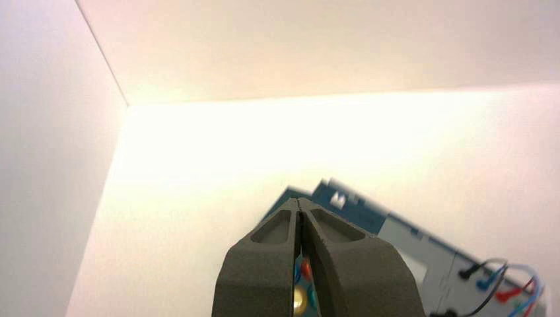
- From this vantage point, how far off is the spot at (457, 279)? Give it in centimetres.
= 36.6
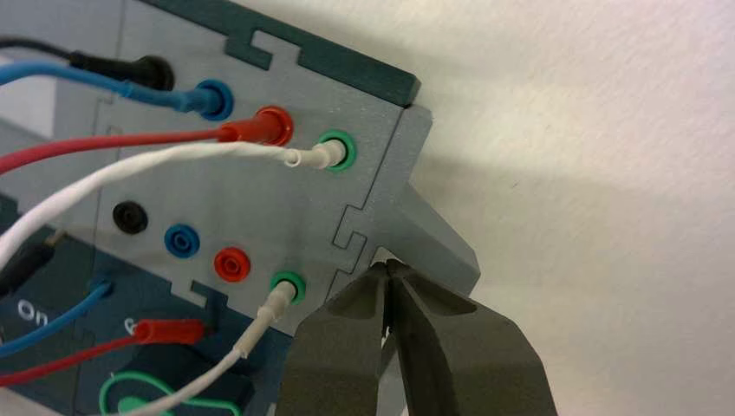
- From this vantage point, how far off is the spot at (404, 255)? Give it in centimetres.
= 12.5
